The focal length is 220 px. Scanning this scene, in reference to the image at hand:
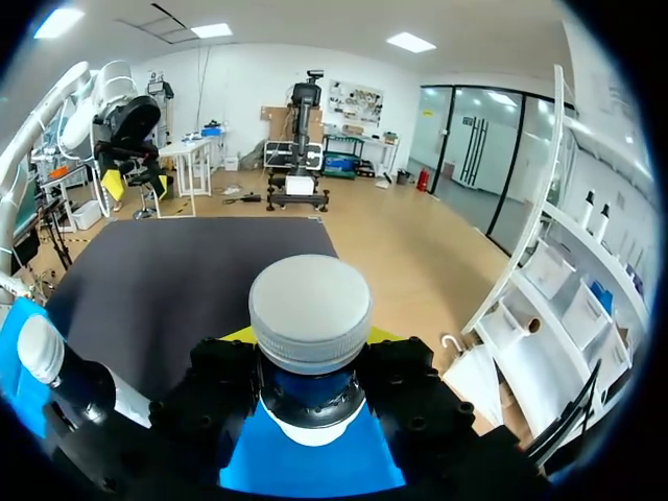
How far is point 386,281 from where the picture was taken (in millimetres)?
1649

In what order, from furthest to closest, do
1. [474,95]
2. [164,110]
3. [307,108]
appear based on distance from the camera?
[164,110]
[474,95]
[307,108]

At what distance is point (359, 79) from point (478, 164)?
262.1cm

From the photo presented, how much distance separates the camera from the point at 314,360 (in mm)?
63

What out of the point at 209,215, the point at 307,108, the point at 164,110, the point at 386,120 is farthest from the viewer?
the point at 386,120

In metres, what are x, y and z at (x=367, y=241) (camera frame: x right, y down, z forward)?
(0.443, -0.027, 2.094)

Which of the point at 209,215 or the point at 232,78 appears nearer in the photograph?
the point at 209,215

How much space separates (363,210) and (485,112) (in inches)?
103.01

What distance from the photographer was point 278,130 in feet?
11.05

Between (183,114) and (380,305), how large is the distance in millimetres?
4394

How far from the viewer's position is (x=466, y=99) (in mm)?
2528

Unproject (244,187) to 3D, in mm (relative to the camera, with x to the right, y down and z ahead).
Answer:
(-1056, -785, 2842)

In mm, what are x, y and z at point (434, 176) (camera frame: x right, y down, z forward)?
(2146, -1284, 3673)

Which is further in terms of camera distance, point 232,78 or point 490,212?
point 232,78

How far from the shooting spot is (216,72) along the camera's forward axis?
2.71 metres

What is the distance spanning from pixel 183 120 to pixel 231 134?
3.466 feet

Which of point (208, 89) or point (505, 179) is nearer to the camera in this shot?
point (505, 179)

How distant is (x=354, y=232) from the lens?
222.4cm

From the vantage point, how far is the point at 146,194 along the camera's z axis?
7.277 feet

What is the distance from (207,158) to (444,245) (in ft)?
9.95

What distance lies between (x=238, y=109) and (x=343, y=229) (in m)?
3.02

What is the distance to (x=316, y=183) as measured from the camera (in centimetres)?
293.1

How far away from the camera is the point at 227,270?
0.39 metres
